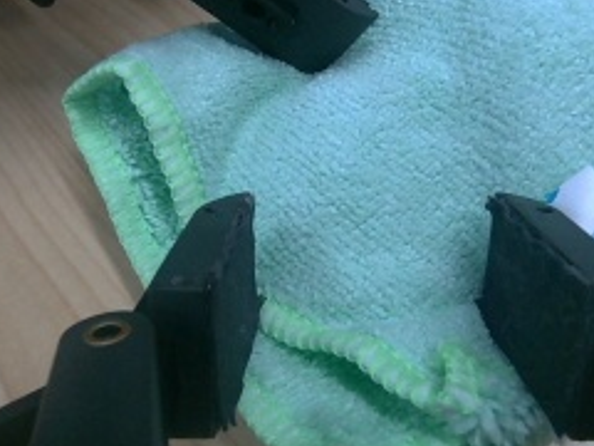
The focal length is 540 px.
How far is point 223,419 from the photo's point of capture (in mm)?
73

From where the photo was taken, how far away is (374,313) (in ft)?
0.292

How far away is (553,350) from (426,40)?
7.8 centimetres

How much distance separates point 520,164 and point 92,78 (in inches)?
3.45

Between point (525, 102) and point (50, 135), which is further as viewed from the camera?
point (50, 135)

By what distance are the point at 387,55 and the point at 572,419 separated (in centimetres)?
8.5

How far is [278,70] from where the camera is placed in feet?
0.429

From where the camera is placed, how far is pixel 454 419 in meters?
0.072

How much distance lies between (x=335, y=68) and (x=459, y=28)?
0.030 meters

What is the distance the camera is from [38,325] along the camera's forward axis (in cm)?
12.2

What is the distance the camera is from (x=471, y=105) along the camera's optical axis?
9.8 centimetres

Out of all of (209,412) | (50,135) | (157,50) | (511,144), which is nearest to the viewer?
(209,412)

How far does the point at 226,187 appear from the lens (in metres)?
0.103

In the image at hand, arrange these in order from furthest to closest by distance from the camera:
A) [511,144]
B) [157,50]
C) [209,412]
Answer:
[157,50]
[511,144]
[209,412]

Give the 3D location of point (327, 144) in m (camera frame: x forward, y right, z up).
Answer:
(0.100, 0.006, 0.015)

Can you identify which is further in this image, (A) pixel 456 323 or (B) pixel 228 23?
(B) pixel 228 23

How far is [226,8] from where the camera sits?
0.123m

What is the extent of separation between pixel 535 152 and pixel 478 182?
0.036 feet

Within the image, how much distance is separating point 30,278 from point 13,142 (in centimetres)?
4.6

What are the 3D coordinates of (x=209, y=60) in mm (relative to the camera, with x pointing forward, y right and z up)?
(127, -21, 38)

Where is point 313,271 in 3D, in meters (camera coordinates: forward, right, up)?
(0.093, 0.003, -0.008)

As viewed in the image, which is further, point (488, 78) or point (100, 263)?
point (100, 263)

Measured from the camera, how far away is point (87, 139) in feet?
0.392
